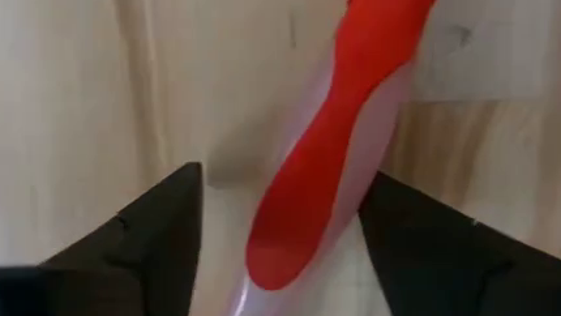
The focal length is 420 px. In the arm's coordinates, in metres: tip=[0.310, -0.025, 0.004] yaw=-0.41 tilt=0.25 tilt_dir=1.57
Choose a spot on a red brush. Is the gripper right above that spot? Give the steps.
Red brush: pixel (350, 120)
Where the gripper would land: (286, 184)
Gap right in the picture: about 0.012 m
Gap up in the picture: about 0.020 m
Picture right, in the arm's axes = (cos(yaw), sin(yaw)) = (cos(-0.41), sin(-0.41)) = (0.917, -0.399)
Picture up, in the arm's axes = (-sin(yaw), cos(yaw)) = (0.399, 0.917)
Move = gap right * picture right + gap up * picture up = 0.012 * (0.917, -0.399) + 0.020 * (0.399, 0.917) = (0.019, 0.014) m
New position = tip + move = (0.310, -0.025) + (0.019, 0.014) = (0.329, -0.011) m
Distance to move = sqrt(0.019^2 + 0.014^2) = 0.024 m
Lined up (within 0.02 m)? 0.024 >= 0.02, so no
